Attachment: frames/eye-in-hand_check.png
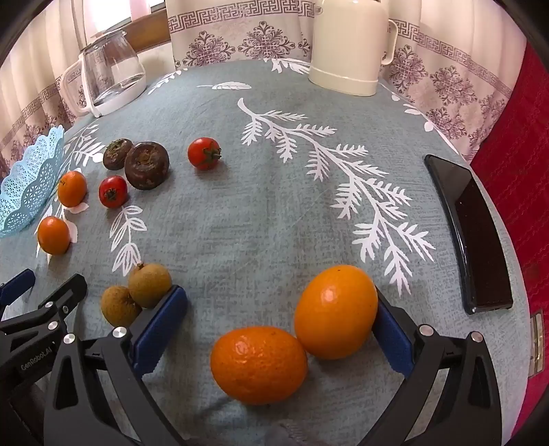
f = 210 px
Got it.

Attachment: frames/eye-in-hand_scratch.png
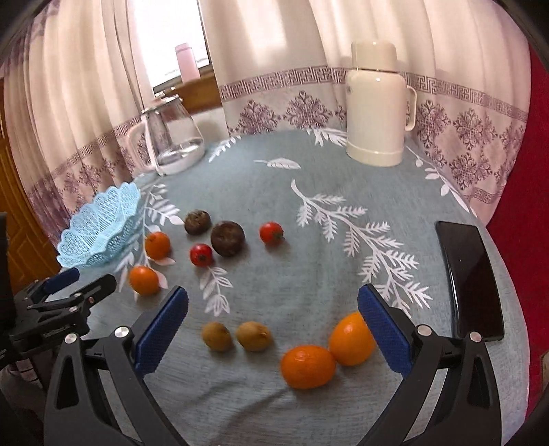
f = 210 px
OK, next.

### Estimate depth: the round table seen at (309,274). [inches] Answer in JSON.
{"estimate_in": 8.5}

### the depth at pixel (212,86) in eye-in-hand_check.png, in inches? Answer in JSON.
{"estimate_in": 11.3}

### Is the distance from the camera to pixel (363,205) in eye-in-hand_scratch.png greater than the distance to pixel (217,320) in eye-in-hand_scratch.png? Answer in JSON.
{"estimate": true}

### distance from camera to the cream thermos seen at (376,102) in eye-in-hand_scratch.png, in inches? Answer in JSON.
{"estimate_in": 11.3}

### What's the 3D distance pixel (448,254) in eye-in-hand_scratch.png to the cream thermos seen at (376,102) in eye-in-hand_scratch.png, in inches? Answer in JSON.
{"estimate_in": 10.6}

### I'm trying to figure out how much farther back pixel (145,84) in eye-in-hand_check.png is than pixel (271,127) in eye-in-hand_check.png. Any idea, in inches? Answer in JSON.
{"estimate_in": 5.9}

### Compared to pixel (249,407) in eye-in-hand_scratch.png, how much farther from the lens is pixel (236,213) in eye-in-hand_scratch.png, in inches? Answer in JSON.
{"estimate_in": 7.7}

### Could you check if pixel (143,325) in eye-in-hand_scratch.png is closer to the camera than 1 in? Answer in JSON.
{"estimate": false}

